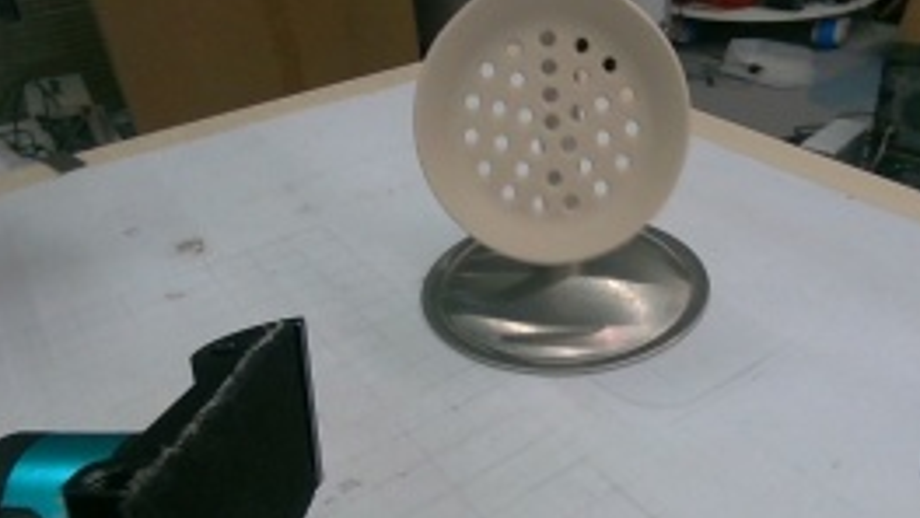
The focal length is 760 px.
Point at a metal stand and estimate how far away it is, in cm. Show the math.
Position in the image: (571, 320)
Endpoints: (424, 311), (704, 295)
Size in pixels = sqrt((704 - 424)^2 + (311 - 295)^2) = 280 px
Real size: about 13.9 cm
Depth = focal length * real size / size in pixels = 760 * 13.9 / 280 = 37.7 cm
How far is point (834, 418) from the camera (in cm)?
30.8
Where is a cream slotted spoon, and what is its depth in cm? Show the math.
Position in the image: (550, 99)
Endpoints: (467, 7), (638, 233)
Size in pixels = sqrt((638 - 467)^2 + (233 - 7)^2) = 283 px
Real size: about 12.3 cm
Depth = focal length * real size / size in pixels = 760 * 12.3 / 283 = 33.0 cm
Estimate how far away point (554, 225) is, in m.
0.357
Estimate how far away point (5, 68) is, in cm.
215.6
